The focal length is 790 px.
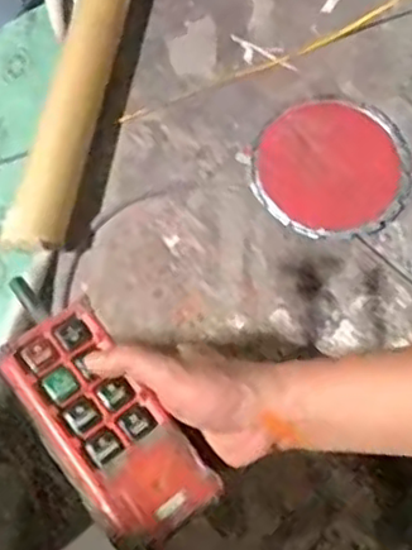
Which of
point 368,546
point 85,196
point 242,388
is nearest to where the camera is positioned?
point 242,388

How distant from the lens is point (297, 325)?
4.829 feet

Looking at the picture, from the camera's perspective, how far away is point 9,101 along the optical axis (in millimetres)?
1619

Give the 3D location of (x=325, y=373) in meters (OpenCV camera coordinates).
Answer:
(0.075, 0.060, 0.504)

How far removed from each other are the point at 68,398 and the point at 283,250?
1.015 m

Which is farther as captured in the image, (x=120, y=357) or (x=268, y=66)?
(x=268, y=66)

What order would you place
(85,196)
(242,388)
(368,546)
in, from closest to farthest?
(242,388) → (368,546) → (85,196)

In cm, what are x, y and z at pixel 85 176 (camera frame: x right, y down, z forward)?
(-23.2, -18.9, 150.9)

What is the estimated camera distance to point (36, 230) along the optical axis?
1.441 m

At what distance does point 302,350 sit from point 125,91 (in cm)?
62.4

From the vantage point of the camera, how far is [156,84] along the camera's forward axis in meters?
1.595

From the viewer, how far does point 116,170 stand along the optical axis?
154.3 cm

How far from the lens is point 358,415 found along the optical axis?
0.493 metres

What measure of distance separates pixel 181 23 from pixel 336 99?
372 millimetres

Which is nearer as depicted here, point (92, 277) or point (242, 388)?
point (242, 388)

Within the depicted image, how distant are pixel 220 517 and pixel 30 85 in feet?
3.017

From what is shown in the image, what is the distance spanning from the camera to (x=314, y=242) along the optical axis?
1514mm

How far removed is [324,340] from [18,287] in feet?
3.195

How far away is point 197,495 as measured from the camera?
515mm

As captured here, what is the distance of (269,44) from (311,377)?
124.8 centimetres

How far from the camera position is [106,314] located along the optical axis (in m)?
1.512

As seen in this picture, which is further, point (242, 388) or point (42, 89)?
point (42, 89)

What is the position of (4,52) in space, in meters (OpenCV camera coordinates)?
(-0.428, -0.470, 1.633)
